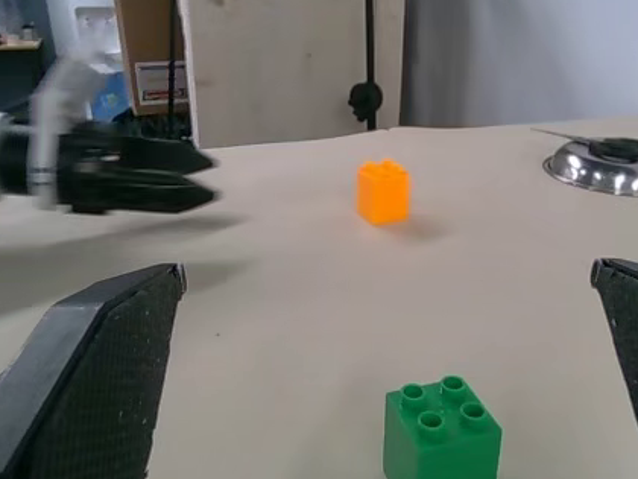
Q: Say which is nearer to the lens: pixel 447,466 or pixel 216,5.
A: pixel 447,466
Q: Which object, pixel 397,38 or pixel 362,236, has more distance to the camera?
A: pixel 397,38
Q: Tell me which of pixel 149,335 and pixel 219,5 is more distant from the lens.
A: pixel 219,5
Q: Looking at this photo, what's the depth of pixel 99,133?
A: 16.1 in
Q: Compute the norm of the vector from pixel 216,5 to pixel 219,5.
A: 0.2 in
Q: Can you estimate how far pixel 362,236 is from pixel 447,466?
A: 10.3 in
